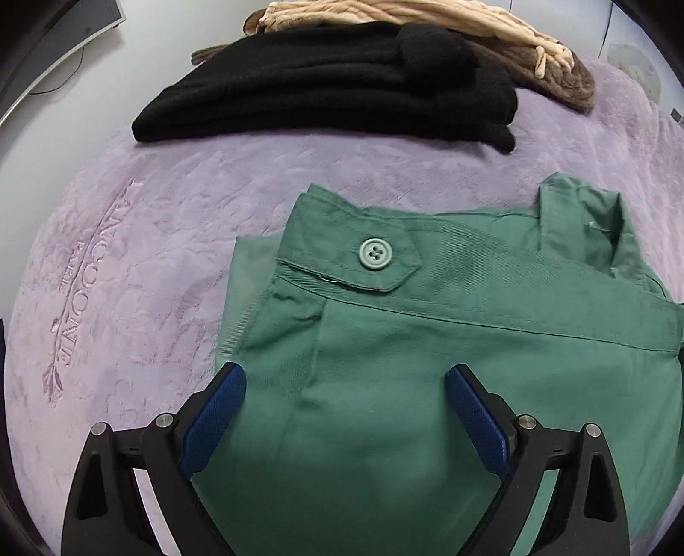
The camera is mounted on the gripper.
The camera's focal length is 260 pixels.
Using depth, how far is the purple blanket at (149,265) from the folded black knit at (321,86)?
Roughly 202 millimetres

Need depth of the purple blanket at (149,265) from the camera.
Roughly 158 millimetres

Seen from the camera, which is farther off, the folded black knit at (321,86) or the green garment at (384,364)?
The folded black knit

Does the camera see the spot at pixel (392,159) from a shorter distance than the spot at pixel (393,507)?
Nope

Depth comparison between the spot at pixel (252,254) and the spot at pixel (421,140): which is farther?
The spot at pixel (421,140)

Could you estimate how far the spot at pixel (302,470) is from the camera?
Roughly 99 millimetres

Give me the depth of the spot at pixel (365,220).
Roughly 126 millimetres

